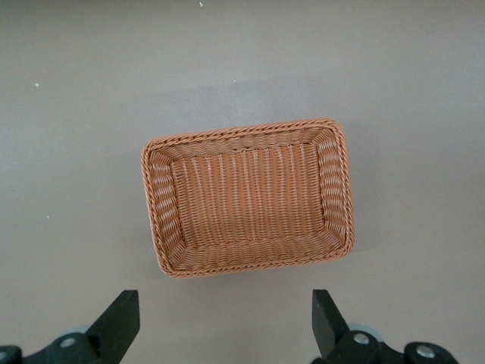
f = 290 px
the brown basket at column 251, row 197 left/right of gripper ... Right
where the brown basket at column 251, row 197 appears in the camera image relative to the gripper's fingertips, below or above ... Above
